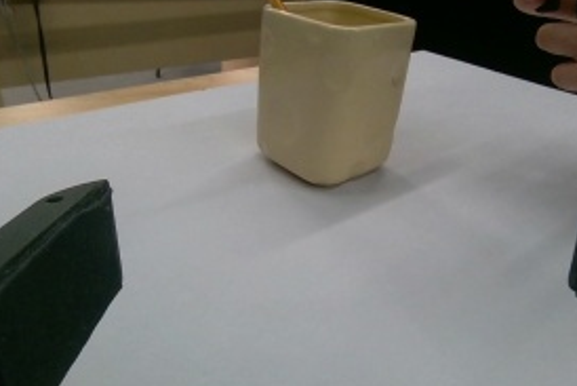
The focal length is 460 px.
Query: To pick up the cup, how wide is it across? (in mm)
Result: 98 mm
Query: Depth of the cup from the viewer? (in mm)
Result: 268 mm
